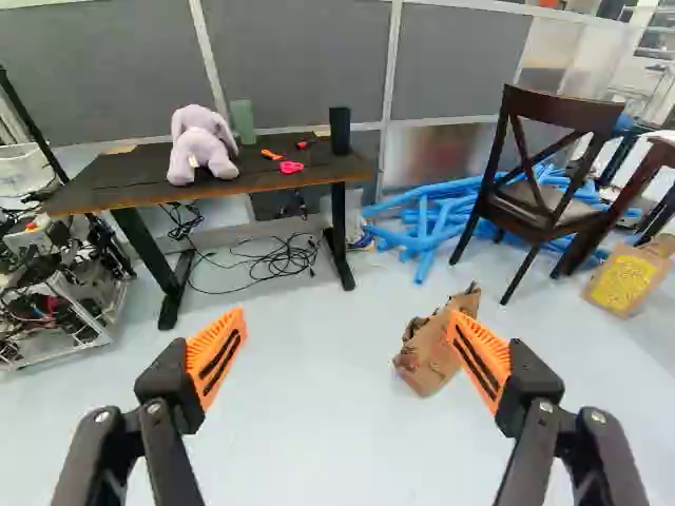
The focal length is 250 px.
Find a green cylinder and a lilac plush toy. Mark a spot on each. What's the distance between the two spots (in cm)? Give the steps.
Green cylinder: at (243, 123), depth ≈ 113.2 cm
Lilac plush toy: at (199, 147), depth ≈ 83.4 cm
Difference in the image plane ≈ 24.2 cm
Depth difference = 113.2 − 83.4 = 29.8 cm
Straight-line distance = √(difference in the image plane² + depth difference²) = √(24.2² + 29.8²) = 38.4 cm
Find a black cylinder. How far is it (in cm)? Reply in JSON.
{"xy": [340, 130], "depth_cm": 102.2}
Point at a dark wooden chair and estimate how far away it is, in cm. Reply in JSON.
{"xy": [544, 212], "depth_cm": 100.8}
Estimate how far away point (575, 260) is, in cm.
141.1
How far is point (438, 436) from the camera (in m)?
0.862
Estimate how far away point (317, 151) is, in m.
1.110
